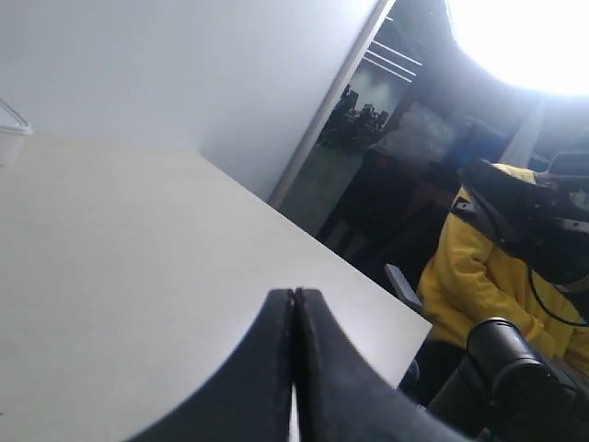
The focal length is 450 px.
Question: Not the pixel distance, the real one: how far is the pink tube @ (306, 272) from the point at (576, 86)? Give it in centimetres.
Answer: not in this picture

Question: Point to a yellow jacket, then give the depth in centimetres.
Answer: (479, 277), 114.7 centimeters

Question: Please verify whether the lens is less than 20 centimeters from the pale table @ (111, 277). True or false?
Answer: false

